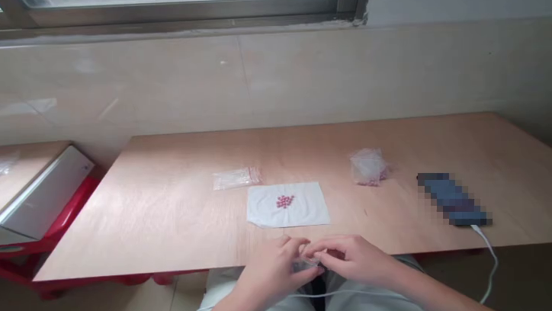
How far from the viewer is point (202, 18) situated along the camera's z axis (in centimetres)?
54.7

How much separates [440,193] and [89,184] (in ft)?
3.441

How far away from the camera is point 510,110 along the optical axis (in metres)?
0.798

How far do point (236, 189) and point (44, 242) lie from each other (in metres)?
0.573

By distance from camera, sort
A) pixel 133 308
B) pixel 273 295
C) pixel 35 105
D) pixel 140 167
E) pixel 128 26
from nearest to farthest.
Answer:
1. pixel 273 295
2. pixel 128 26
3. pixel 140 167
4. pixel 35 105
5. pixel 133 308

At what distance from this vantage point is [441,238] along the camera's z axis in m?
0.477

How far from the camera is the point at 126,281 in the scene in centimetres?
103.3

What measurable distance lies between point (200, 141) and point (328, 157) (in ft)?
1.308

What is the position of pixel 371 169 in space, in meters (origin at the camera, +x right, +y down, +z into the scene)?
(0.239, 0.045, 0.611)

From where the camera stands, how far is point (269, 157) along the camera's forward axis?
0.697 meters

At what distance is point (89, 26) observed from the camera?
0.554 metres

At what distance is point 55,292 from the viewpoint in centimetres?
104.8

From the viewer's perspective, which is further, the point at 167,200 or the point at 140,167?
the point at 140,167

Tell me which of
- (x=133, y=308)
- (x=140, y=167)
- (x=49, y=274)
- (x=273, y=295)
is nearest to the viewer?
(x=273, y=295)

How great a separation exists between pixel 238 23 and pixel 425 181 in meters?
0.657

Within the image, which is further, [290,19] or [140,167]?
[140,167]

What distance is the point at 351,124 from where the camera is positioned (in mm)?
802

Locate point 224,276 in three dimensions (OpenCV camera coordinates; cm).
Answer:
(-9.8, 31.2, 51.0)

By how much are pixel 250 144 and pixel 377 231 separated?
453 mm

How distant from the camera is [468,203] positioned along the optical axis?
20.88 inches

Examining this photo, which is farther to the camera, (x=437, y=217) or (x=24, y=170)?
(x=24, y=170)

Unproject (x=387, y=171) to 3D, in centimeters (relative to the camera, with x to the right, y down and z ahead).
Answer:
(28.2, 5.1, 61.9)

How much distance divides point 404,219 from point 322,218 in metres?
0.169
